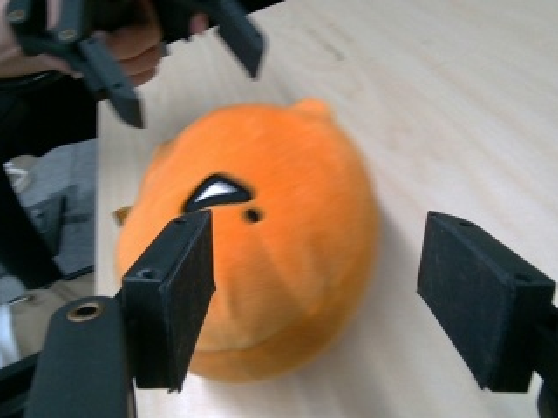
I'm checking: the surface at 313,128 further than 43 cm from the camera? No
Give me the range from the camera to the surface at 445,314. 8.9 cm
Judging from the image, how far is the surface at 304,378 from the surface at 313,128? 12.5 cm
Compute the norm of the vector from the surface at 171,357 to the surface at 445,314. 6.2 cm
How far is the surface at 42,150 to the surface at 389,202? 145.1 cm
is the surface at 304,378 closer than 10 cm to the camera No
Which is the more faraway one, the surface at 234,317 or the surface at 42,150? The surface at 42,150
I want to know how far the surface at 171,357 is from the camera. 7.0 cm
